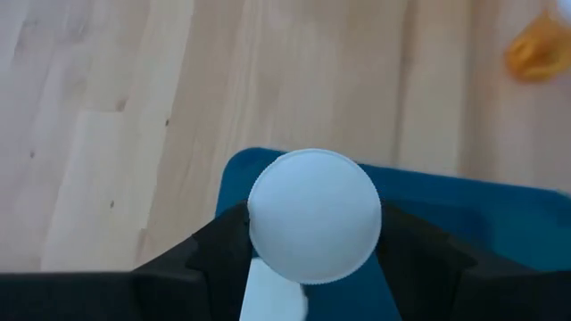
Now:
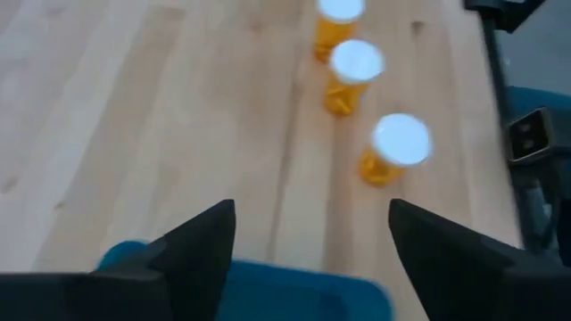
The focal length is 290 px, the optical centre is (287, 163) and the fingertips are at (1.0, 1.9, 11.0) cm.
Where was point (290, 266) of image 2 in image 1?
[420, 170]
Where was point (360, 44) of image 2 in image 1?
out of view
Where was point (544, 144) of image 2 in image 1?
out of view
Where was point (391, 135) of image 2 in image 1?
out of view
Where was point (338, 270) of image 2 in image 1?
[478, 179]
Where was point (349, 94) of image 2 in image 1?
out of view
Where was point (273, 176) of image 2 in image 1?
[391, 77]
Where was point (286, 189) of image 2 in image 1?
[409, 91]
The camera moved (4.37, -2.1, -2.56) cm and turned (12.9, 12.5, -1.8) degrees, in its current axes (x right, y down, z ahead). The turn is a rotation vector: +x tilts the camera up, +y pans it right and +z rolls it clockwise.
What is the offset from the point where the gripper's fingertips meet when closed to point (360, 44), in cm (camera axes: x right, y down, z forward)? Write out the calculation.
Same point in image 1: out of view, so can't triangulate
Estimated depth ≈ 26.1 cm
Right of the camera = (x − centre x) × depth / focal length = (360 − 287) × 26.1 / 290 = 6.6 cm
Down from the camera = (y − centre y) × depth / focal length = (44 − 163) × 26.1 / 290 = -10.7 cm
From the fingertips = (right, down, depth) − fingertips = (6.6, -10.7, 26.1) − (1.0, 1.9, 11.0) = (5.6, -12.6, 15.1) cm
Between the fingers? no
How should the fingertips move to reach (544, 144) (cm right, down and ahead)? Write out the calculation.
Same point in image 1: out of view, so can't triangulate
Estimated depth ≈ 25.7 cm
Right of the camera ≈ 23.1 cm
Down from the camera ≈ -1.7 cm
From the fingertips = (right, down, depth) − fingertips = (23.1, -1.7, 25.7) − (1.0, 1.9, 11.0) = (22.1, -3.6, 14.7) cm
Between the fingers? no
